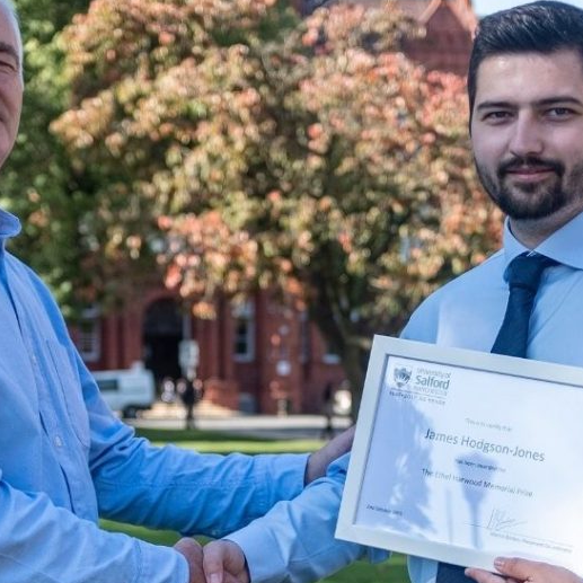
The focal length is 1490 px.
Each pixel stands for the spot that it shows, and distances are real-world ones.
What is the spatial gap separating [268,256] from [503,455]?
18.1 m

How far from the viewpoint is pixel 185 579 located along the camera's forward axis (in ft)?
9.91

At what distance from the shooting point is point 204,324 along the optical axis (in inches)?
2408

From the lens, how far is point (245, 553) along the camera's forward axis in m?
3.48

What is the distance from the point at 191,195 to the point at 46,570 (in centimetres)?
1947

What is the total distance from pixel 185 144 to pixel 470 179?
14.9 feet

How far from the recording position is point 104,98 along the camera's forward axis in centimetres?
2403

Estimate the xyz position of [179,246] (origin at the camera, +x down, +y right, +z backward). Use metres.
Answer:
(-0.70, -1.74, -23.12)

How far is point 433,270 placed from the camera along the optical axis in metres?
20.2

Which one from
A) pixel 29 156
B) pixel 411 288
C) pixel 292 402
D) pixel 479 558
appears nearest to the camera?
pixel 479 558

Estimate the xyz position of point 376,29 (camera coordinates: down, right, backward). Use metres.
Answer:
(-4.08, 1.32, -23.35)

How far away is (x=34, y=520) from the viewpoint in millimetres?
2796

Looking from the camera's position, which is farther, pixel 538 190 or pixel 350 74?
pixel 350 74

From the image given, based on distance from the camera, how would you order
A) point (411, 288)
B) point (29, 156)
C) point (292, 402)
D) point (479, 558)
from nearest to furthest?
point (479, 558), point (411, 288), point (29, 156), point (292, 402)

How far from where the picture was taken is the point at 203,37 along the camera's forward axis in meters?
23.3

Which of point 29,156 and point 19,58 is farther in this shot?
point 29,156

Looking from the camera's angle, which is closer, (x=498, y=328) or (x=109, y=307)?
(x=498, y=328)

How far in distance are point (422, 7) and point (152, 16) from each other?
152 feet

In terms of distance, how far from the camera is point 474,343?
3.21m

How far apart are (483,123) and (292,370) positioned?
190 feet

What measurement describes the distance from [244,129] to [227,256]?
1844 millimetres

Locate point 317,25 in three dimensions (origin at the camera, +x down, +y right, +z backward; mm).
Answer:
(-4115, 401, -23128)

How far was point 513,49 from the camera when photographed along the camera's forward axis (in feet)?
9.92
